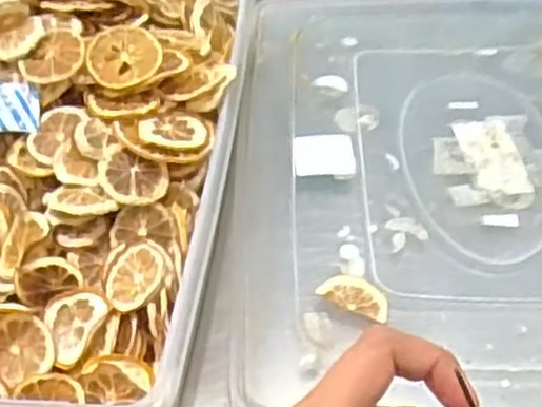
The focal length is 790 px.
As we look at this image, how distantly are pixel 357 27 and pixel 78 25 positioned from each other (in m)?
0.215

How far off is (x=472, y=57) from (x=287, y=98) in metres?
0.135

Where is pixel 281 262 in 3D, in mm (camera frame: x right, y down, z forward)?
(6, 32, 429)

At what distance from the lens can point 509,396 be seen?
375 millimetres

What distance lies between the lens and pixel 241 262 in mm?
433

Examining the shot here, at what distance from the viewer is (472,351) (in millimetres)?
390

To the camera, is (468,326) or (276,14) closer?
(468,326)

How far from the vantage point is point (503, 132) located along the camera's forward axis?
49.5 centimetres

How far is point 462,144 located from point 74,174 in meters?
0.234

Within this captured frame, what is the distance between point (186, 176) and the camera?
1.399 feet

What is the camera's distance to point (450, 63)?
1.802ft

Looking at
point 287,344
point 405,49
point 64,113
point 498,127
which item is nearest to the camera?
point 287,344

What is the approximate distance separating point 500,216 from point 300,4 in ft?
0.803

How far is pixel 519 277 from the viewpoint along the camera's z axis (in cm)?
42.7

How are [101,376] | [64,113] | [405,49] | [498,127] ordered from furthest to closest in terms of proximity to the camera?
[405,49] > [498,127] > [64,113] > [101,376]

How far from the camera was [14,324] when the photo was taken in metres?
0.383

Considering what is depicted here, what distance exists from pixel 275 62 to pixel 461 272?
0.671ft

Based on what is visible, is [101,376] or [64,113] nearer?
[101,376]

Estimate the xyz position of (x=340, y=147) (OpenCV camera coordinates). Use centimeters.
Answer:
(4.2, -3.4, 48.8)

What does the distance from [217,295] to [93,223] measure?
0.253 feet

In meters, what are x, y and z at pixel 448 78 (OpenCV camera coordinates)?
(0.117, -0.083, 0.535)

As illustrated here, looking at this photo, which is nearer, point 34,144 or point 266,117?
point 34,144

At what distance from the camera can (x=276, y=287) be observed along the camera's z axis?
1.375ft
